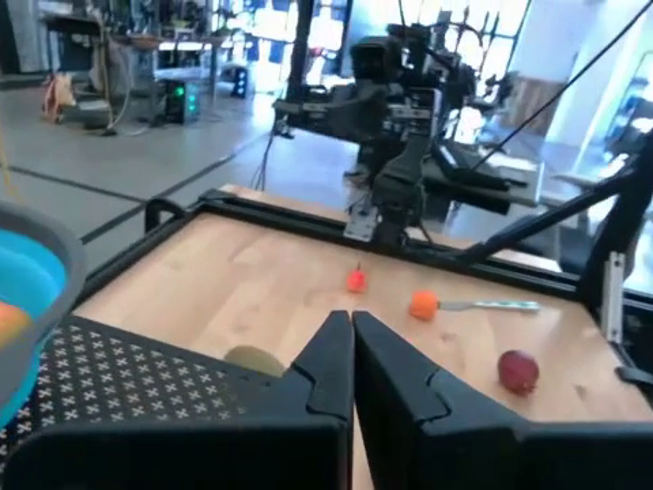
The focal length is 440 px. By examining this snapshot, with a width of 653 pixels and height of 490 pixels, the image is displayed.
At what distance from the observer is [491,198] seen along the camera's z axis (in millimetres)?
1126

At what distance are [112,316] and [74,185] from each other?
114.29 inches

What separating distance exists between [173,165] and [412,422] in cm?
394.5

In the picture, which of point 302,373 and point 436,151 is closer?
point 302,373

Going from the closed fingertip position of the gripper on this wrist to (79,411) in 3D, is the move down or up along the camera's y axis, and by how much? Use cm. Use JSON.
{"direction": "down", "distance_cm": 7.5}

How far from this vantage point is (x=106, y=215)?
2665 millimetres

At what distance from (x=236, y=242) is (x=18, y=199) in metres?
2.574

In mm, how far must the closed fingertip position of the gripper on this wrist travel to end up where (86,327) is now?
266

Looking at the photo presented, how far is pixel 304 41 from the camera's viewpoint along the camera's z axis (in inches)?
50.11

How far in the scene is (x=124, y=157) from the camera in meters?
3.672

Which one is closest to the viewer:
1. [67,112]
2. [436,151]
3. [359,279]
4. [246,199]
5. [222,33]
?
[359,279]

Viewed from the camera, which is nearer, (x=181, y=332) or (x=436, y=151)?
(x=181, y=332)

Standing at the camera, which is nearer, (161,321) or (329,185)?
(161,321)

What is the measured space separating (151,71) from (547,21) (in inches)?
168.44

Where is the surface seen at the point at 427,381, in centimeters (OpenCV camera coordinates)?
(1.6, 2.2, 7.0)

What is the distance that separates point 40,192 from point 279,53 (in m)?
3.842

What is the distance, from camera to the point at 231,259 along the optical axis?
2.326ft

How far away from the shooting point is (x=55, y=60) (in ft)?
15.147

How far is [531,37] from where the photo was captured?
4.870 metres

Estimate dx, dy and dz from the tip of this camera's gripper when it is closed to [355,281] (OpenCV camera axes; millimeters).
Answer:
(40, 36, 581)

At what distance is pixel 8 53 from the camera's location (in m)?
5.196

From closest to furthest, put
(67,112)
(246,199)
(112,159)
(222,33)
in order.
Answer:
(246,199) < (112,159) < (67,112) < (222,33)

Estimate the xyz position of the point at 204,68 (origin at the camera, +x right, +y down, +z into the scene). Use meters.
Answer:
(-1.542, -2.224, 5.498)

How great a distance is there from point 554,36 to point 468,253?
5.050 meters

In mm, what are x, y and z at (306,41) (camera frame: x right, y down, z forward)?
(-58, -588, 1273)

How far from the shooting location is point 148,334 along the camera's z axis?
0.514 m

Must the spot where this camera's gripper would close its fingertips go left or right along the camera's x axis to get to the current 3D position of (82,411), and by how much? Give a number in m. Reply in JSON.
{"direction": "left", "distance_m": 0.145}
